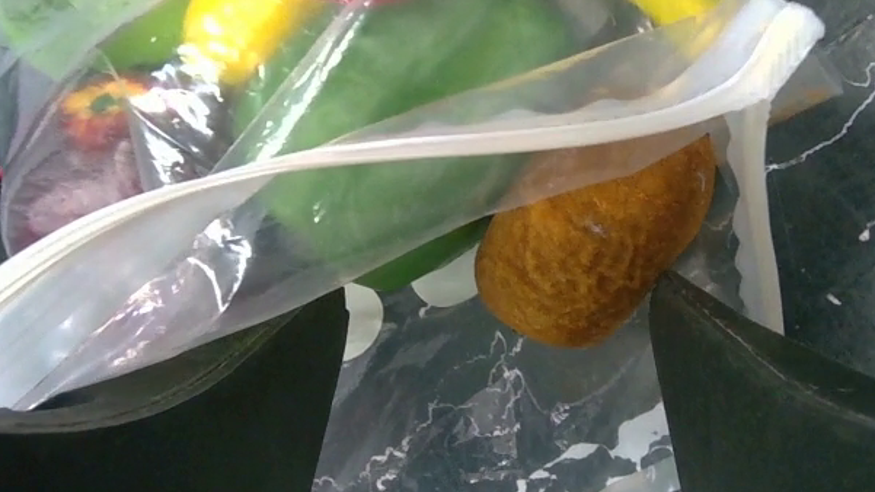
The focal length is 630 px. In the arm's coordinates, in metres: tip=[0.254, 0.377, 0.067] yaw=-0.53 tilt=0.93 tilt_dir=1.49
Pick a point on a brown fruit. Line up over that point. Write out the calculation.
Brown fruit: pixel (600, 246)
Spot straight below the gripper: (476, 274)
Gap right in the picture ≈ 0.031 m
Gap up in the picture ≈ 0.009 m
Picture right, in the arm's axes = (cos(yaw), sin(yaw)) = (cos(-0.53), sin(-0.53)) = (0.863, -0.506)
Picture up, in the arm's axes = (-sin(yaw), cos(yaw)) = (0.506, 0.863)
Move = gap right × picture right + gap up × picture up = 0.031 × (0.863, -0.506) + 0.009 × (0.506, 0.863) = (0.031, -0.008) m
Goal = tip + move = (0.254, 0.377) + (0.031, -0.008) = (0.285, 0.369) m
Distance to move = √(0.031² + (-0.008)²) = 0.032 m
Lined up before moving (within 0.02 m)? 0.032 ≥ 0.02, so no
